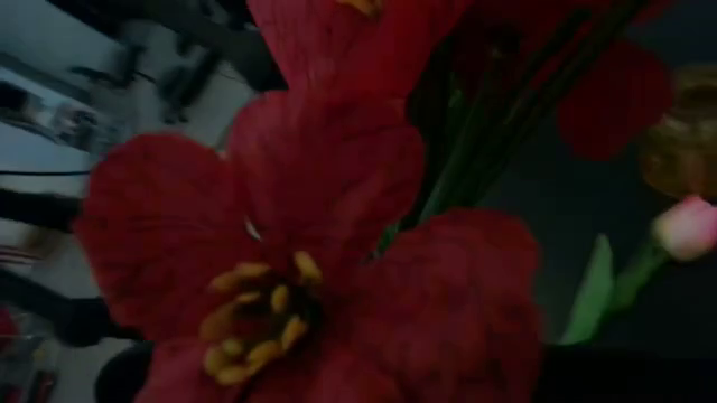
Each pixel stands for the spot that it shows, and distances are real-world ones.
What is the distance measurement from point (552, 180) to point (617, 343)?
151 millimetres

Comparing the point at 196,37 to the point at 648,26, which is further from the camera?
the point at 196,37

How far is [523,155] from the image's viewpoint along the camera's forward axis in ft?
1.257

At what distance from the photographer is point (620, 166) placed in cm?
32.3

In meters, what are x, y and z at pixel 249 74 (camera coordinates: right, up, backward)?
(-0.164, 0.188, -0.528)

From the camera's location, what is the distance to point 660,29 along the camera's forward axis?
33.8 centimetres

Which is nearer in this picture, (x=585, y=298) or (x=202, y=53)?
(x=585, y=298)

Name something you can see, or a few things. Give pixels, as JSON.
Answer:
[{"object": "blossoms", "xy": [304, 258]}]

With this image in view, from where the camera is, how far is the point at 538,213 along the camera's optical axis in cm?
35.4

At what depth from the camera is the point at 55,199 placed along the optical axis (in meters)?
0.523

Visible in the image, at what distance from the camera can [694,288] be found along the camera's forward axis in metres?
0.268

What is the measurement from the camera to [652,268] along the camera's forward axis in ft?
0.946

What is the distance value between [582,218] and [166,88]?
1033 millimetres

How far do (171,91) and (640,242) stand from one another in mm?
1058

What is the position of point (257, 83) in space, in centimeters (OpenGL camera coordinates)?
(-15.5, 17.7, -53.5)

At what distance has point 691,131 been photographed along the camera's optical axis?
0.230 metres

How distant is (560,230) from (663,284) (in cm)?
8.5

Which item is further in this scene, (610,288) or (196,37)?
(196,37)
